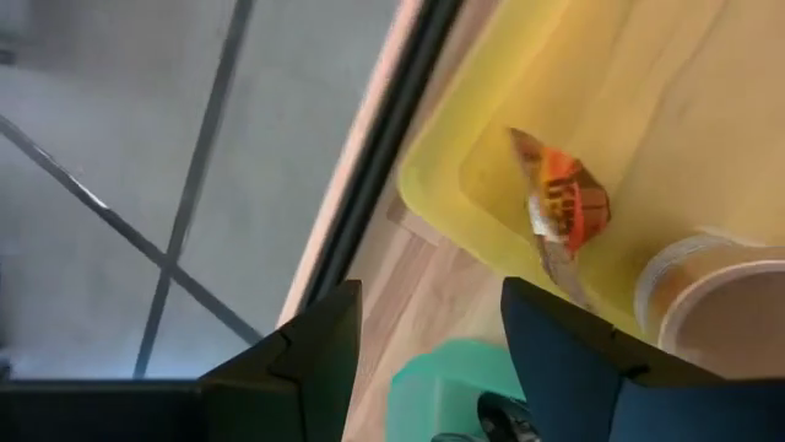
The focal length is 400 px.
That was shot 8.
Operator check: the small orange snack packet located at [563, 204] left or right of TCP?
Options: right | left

right

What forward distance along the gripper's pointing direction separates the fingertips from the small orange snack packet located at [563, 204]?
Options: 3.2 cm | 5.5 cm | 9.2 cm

5.5 cm

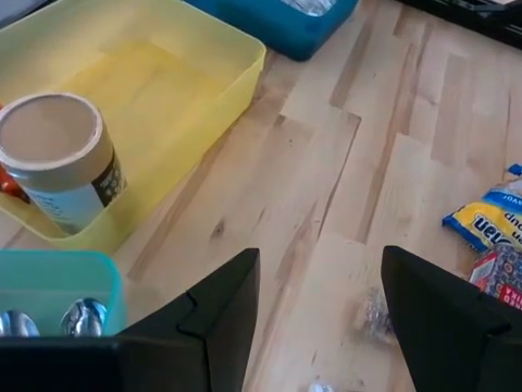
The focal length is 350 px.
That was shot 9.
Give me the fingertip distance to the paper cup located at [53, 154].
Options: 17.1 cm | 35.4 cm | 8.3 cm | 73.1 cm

17.1 cm

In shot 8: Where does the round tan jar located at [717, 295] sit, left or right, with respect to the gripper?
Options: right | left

right

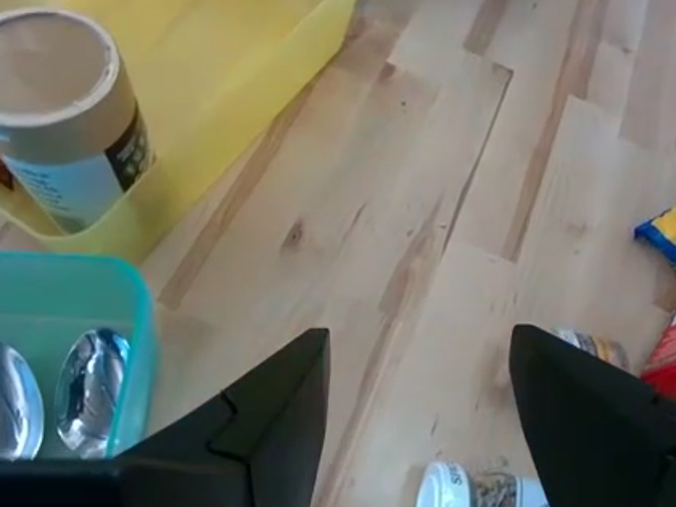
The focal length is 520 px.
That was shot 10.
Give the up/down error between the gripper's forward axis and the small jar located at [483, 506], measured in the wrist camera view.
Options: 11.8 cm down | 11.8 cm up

11.8 cm down

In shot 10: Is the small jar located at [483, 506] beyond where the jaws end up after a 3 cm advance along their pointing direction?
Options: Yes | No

Yes

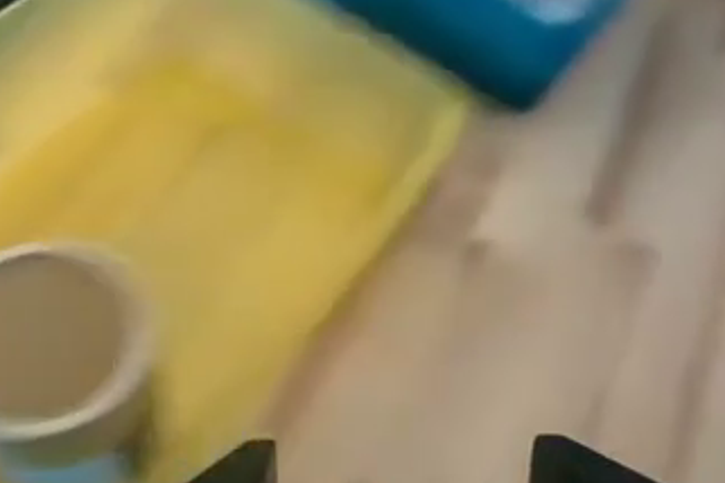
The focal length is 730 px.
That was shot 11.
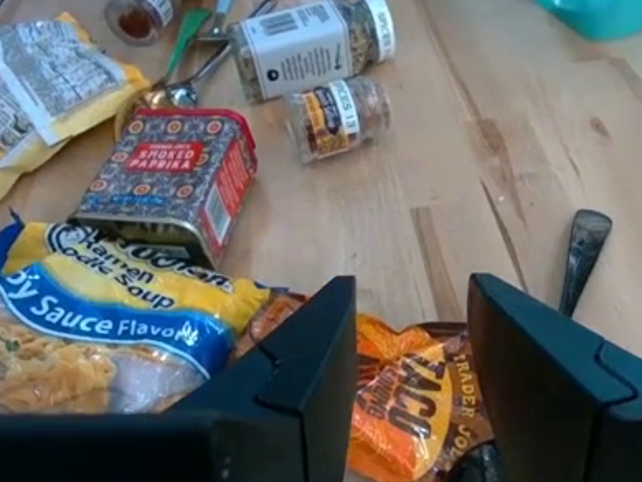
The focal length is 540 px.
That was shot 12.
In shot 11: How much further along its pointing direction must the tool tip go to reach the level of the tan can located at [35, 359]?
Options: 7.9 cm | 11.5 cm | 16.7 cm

7.9 cm

